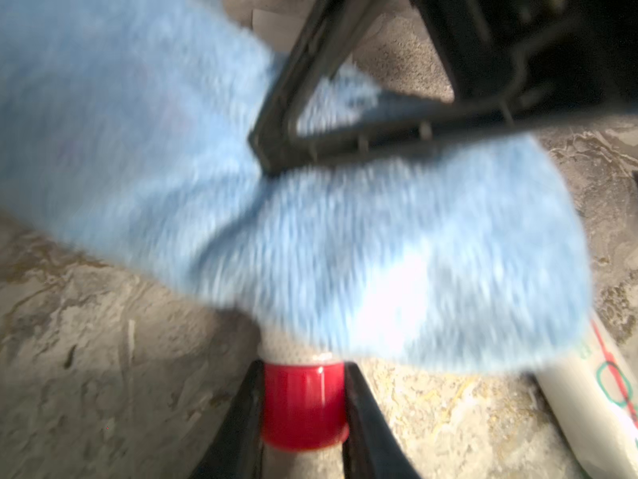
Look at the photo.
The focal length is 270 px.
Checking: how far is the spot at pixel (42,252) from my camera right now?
9 centimeters.
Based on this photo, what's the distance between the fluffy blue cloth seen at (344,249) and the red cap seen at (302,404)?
5 centimeters.
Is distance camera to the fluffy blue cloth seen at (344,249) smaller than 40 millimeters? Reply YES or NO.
NO.
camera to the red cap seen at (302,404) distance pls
8 centimeters.
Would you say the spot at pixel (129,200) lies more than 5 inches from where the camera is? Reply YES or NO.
NO.
